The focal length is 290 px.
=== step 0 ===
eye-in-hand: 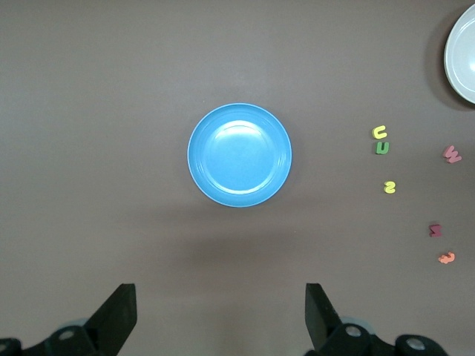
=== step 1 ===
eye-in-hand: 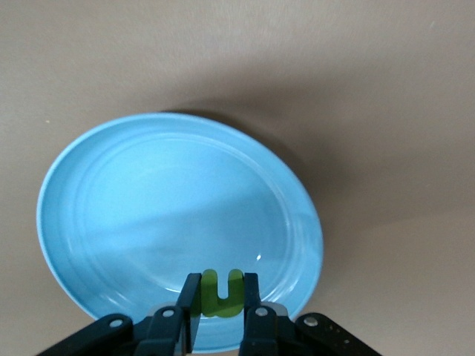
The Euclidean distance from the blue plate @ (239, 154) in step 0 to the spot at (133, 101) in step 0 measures 22.6 cm.
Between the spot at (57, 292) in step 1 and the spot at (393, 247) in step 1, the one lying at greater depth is the spot at (57, 292) in step 1.
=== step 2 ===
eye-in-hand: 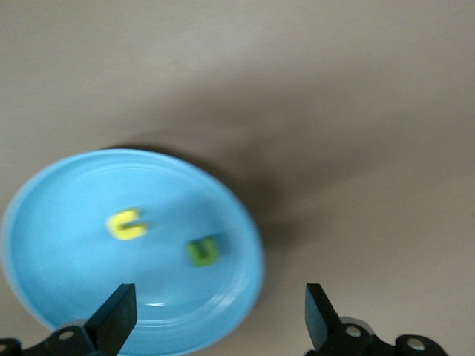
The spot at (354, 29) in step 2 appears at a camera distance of 19.6 cm.
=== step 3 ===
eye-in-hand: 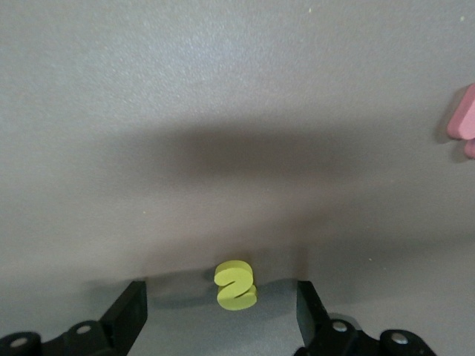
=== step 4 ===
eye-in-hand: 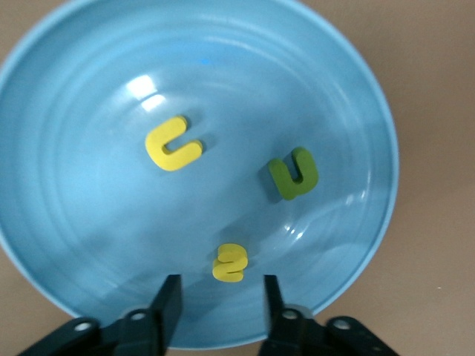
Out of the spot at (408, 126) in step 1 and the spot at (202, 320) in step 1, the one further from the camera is the spot at (202, 320) in step 1.
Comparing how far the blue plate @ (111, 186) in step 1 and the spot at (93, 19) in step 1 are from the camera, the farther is the blue plate @ (111, 186) in step 1.
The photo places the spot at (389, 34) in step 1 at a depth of 16.1 cm.
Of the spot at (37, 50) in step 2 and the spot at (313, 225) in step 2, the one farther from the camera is the spot at (313, 225) in step 2.
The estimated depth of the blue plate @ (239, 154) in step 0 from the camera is 56.2 cm.
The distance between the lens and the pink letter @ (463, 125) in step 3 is 12.6 cm.
